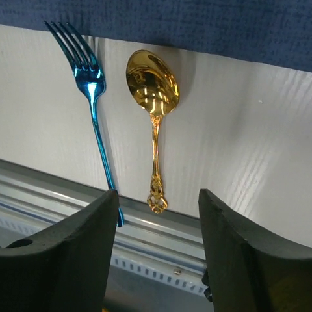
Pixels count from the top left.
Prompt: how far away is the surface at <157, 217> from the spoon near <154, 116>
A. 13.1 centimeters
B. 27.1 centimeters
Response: A.

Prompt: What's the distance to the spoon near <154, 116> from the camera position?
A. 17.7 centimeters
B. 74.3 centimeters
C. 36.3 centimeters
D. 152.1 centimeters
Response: A.

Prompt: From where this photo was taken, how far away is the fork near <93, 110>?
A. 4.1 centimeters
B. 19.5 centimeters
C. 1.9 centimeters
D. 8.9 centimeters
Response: B.

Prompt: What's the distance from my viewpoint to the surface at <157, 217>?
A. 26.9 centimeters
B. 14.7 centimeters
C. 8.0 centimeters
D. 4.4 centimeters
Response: A.

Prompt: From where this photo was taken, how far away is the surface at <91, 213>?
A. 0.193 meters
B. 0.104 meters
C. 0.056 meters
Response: B.

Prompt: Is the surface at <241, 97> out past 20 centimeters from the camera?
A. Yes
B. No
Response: B.

